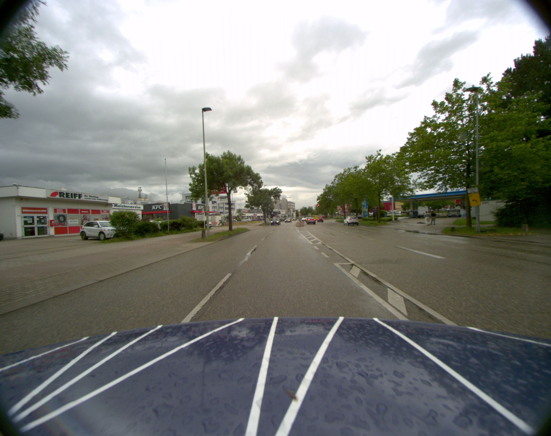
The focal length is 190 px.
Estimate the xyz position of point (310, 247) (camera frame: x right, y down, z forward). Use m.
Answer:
(1.94, 1.52, 10.95)

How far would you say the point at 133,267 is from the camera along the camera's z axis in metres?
7.11

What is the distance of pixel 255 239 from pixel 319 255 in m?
8.04

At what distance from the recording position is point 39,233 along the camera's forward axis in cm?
1853

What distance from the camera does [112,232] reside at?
594 inches

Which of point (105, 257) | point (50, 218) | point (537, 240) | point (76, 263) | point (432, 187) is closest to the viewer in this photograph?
point (76, 263)

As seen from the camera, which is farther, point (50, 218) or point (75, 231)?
point (75, 231)

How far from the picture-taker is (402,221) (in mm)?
37109

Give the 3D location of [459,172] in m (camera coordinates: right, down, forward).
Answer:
(13.59, -3.52, 14.39)

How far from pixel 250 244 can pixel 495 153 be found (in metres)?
17.4

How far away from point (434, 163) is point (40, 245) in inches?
1146

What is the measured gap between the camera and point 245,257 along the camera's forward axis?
8.65m

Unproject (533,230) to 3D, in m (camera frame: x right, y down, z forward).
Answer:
(19.17, 0.78, 14.43)

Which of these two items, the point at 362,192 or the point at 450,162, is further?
the point at 362,192

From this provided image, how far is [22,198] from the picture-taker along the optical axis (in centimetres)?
1715

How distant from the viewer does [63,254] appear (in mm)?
9731

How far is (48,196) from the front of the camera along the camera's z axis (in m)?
18.5

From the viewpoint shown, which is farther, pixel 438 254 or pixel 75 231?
pixel 75 231

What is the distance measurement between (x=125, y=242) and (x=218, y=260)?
10.7m

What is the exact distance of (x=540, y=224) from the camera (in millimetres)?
15589

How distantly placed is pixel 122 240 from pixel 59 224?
1240 cm

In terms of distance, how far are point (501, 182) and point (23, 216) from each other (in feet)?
132

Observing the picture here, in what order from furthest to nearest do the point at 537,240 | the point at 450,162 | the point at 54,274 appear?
the point at 450,162
the point at 537,240
the point at 54,274
